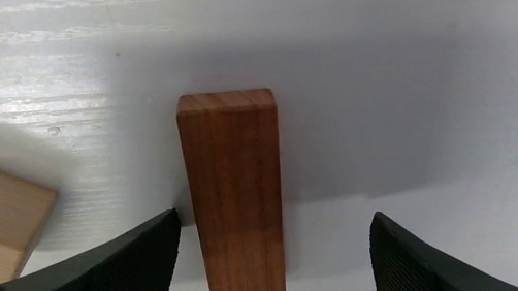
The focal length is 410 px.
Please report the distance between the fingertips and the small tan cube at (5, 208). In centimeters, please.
8.5 centimetres
